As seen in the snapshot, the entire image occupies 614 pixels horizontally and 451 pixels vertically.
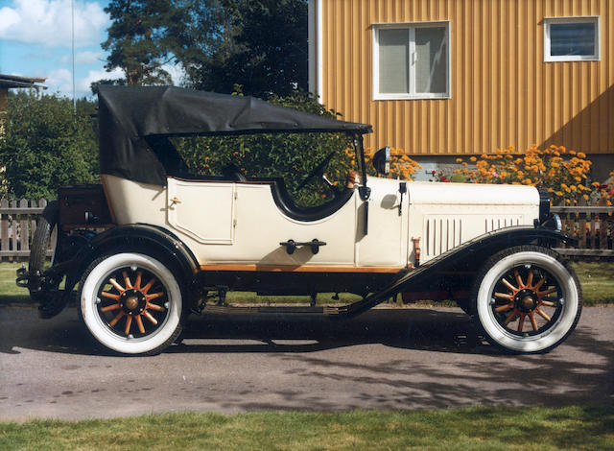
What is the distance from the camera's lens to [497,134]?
15875 mm

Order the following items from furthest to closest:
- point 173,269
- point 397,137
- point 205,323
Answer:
point 397,137 → point 205,323 → point 173,269

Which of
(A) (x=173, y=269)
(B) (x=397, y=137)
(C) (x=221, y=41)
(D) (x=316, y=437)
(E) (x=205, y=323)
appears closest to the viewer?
(D) (x=316, y=437)

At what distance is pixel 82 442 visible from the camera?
14.0ft

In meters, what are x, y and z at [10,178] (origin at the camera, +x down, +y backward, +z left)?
(-0.94, -16.84, 6.03)

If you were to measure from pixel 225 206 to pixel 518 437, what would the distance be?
10.6 ft

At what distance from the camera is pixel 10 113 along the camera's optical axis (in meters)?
23.1

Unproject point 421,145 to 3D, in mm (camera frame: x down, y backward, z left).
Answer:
(-1548, -16031, -2215)

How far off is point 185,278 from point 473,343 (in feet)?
8.38

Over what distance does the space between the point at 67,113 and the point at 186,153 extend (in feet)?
28.2

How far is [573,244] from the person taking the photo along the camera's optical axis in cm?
717

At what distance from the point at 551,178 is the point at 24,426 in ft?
34.3

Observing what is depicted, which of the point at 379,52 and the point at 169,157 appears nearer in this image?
the point at 169,157

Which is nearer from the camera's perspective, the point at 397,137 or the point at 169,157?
the point at 169,157

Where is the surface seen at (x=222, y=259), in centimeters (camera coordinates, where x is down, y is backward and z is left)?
(28, -682, 70)

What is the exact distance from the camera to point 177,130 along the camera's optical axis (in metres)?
6.72

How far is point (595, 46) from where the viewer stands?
15.8m

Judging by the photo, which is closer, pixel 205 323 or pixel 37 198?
pixel 205 323

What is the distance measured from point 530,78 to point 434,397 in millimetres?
11753

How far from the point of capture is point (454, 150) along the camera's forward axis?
15984 millimetres

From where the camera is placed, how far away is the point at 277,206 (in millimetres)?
6746

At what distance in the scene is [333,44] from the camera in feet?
53.4

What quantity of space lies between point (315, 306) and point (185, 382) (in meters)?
1.55
